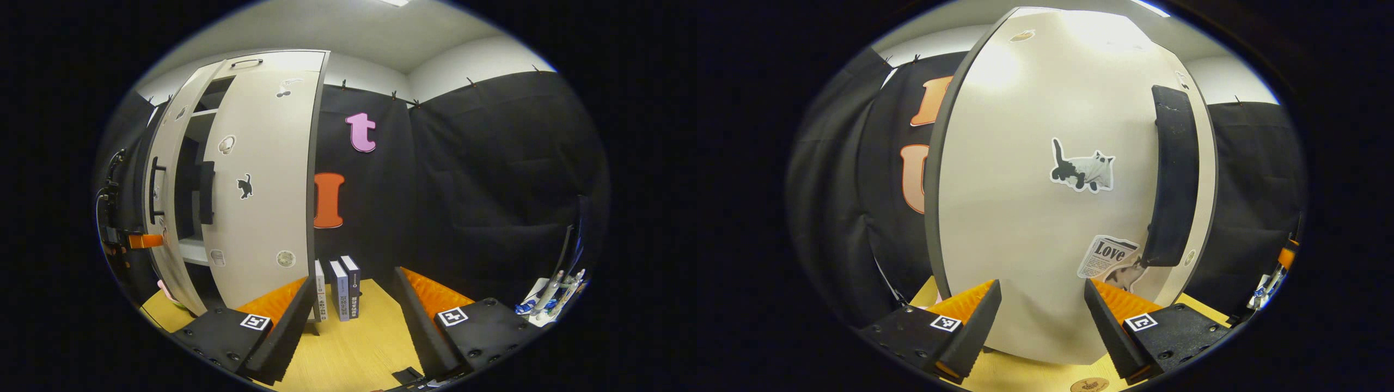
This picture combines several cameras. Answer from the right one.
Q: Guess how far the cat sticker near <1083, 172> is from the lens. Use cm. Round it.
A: 14
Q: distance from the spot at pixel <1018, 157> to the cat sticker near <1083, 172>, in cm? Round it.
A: 5
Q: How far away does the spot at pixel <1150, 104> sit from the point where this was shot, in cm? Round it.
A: 13
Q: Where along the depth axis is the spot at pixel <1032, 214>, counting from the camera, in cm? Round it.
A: 14
